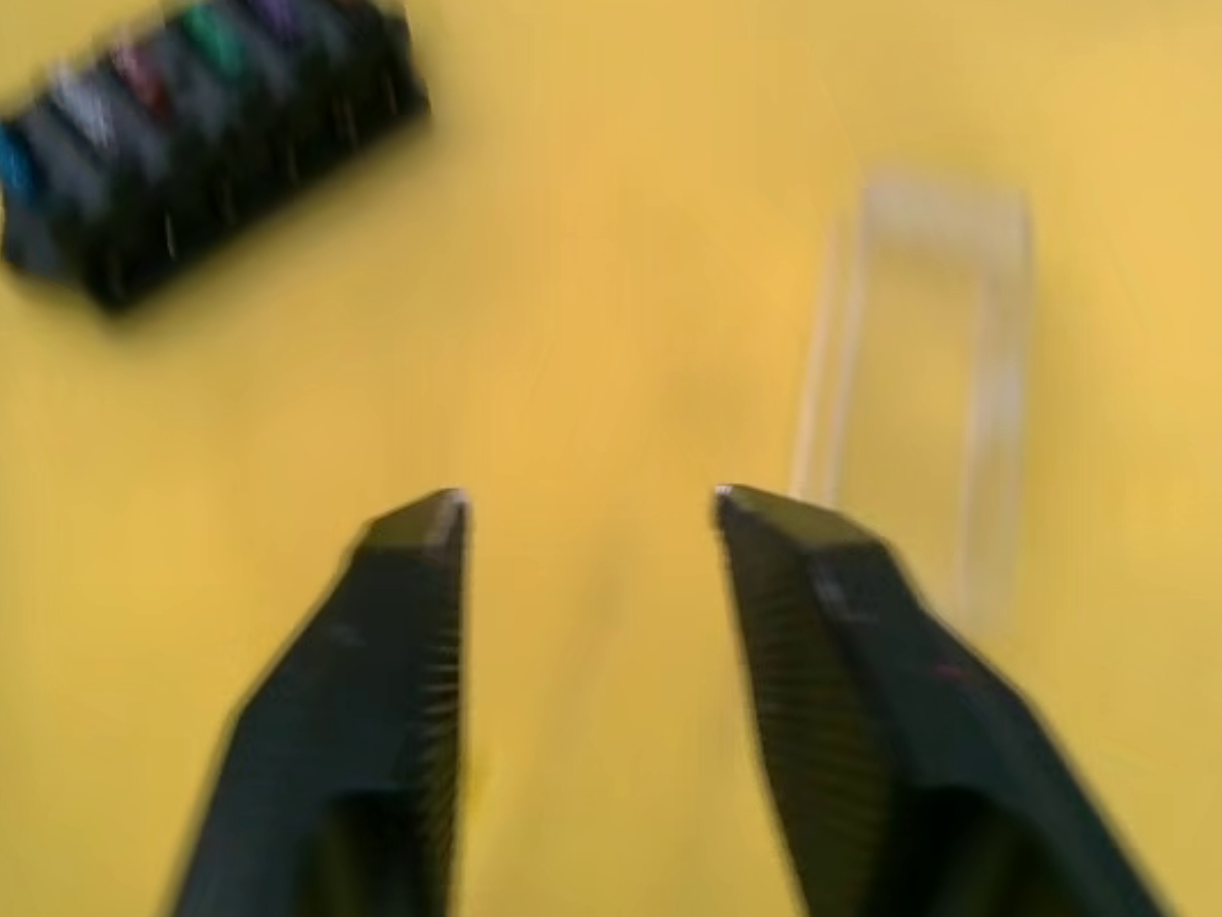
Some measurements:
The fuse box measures 4.8 centimeters across.
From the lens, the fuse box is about 18.5 centimeters away.
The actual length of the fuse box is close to 10.0 centimeters.
